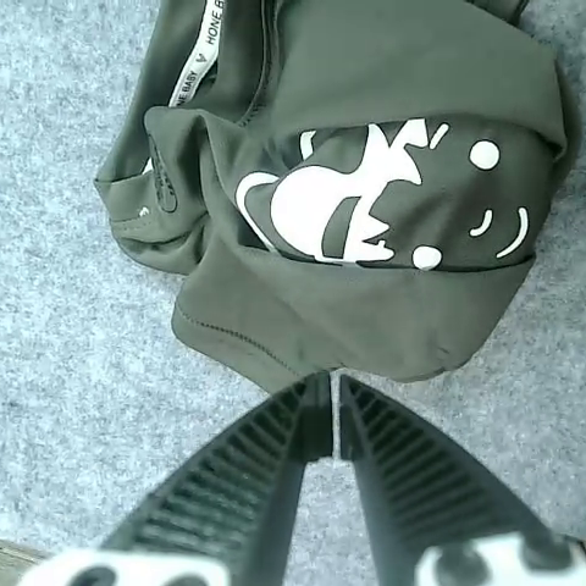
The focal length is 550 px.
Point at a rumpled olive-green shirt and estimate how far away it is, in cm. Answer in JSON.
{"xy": [377, 86], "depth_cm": 19.6}
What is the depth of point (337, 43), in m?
0.203
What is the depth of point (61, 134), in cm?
26.1
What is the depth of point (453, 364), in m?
0.228
